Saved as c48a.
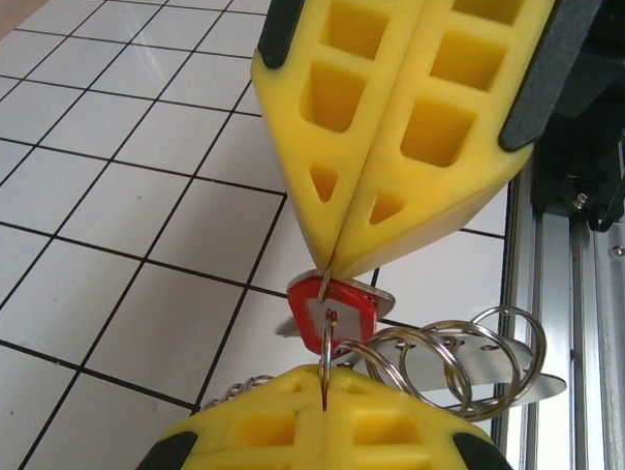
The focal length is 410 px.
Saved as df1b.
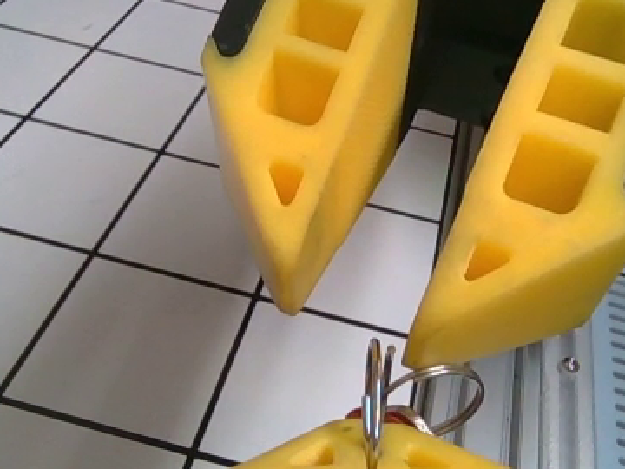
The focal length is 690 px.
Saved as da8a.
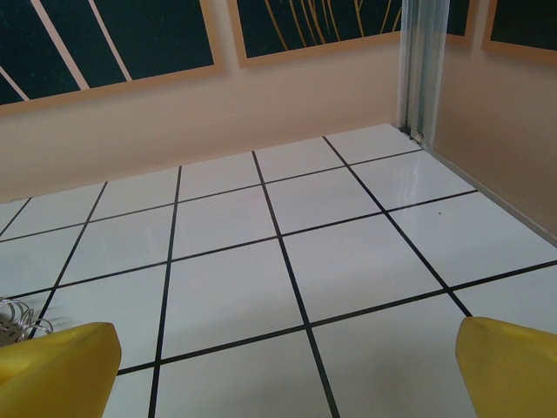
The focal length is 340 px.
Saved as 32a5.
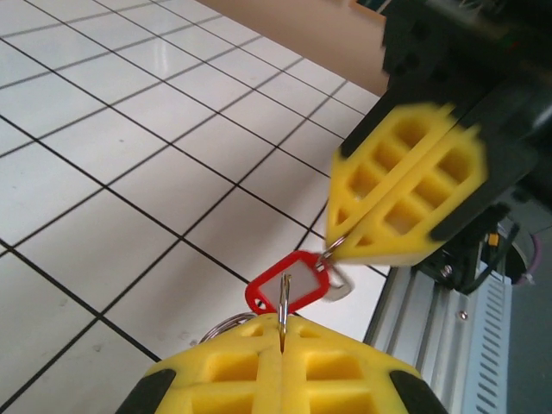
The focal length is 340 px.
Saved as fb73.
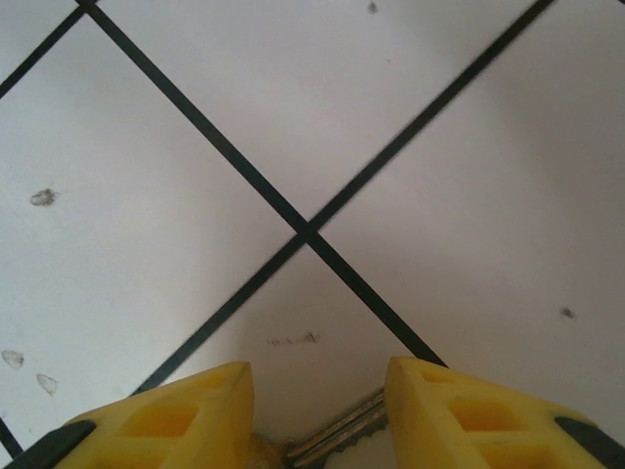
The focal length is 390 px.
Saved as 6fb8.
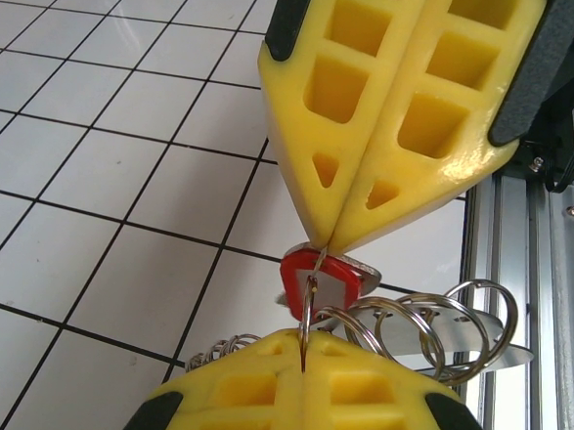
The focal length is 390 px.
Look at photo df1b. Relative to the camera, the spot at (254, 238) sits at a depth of 101mm.
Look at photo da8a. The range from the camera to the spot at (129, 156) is 472mm.
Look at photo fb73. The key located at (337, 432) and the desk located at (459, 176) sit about 71mm from each other.
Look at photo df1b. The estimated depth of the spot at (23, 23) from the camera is 572mm.
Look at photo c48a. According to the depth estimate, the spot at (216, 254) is 359mm from the camera.
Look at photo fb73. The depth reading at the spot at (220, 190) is 106mm.
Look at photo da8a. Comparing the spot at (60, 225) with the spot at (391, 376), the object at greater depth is the spot at (60, 225).
